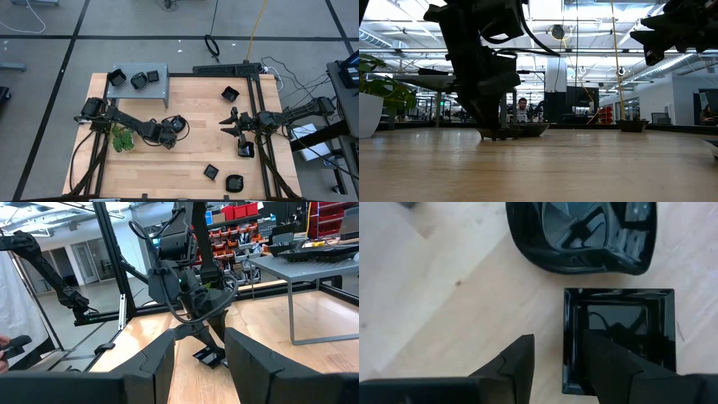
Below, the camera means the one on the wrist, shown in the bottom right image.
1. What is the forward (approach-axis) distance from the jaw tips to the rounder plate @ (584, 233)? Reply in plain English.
1.9 cm in the pointing direction.
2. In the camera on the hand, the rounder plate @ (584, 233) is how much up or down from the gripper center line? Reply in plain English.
Looks like 5.9 cm up.
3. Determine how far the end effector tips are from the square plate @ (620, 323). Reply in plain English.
Distance is 4.0 cm.
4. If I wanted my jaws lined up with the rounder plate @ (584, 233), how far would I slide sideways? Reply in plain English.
1.6 cm to the right, roughly.
